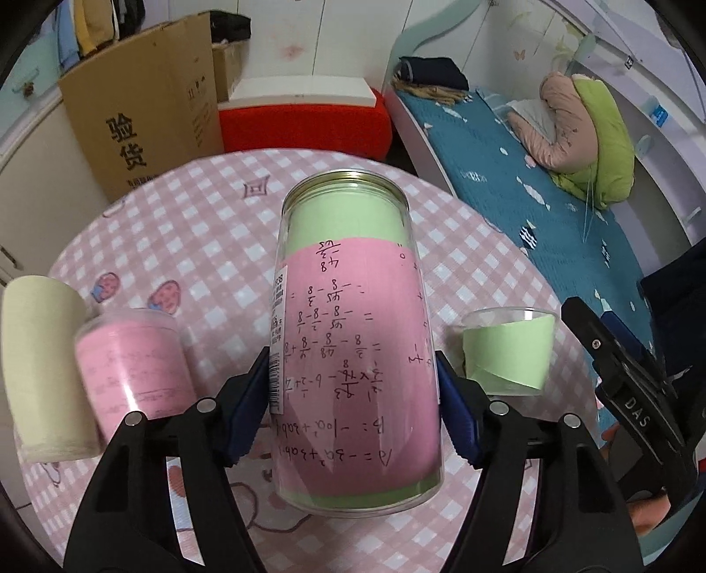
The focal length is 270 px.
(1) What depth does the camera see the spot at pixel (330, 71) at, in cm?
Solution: Looks like 106.2 cm.
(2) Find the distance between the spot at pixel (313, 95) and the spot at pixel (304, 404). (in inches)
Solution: Best guess: 46.9 in.
